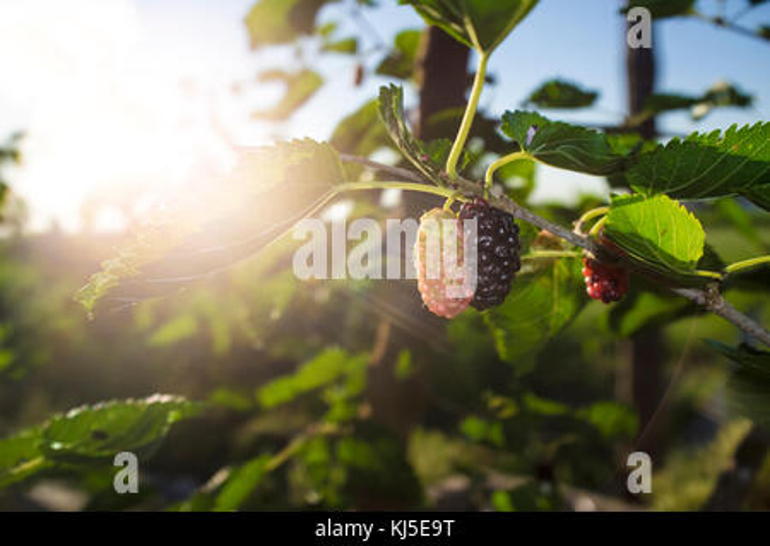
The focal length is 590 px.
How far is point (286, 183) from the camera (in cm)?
12.5
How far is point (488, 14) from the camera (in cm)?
10.7
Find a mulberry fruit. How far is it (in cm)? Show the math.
Pixel: (442, 264)
Endpoints: (435, 209), (449, 317)
Size in the image = sqrt((449 - 435)^2 + (317 - 209)^2) = 109 px
Physical size ≈ 2.3 cm
Depth = focal length * physical size / size in the image = 590 * 2.3 / 109 = 12.4 cm
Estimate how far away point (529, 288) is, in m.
0.17
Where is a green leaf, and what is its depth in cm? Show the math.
Pixel: (223, 221)
Endpoints: (76, 300), (336, 153)
Size in the image = sqrt((336 - 76)^2 + (300 - 153)^2) = 299 px
Physical size ≈ 6.1 cm
Depth = focal length * physical size / size in the image = 590 * 6.1 / 299 = 12.0 cm
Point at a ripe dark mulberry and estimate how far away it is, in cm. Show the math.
Pixel: (491, 252)
Endpoints: (483, 199), (497, 305)
Size in the image = sqrt((497 - 483)^2 + (305 - 199)^2) = 107 px
Physical size ≈ 2.3 cm
Depth = focal length * physical size / size in the image = 590 * 2.3 / 107 = 12.7 cm
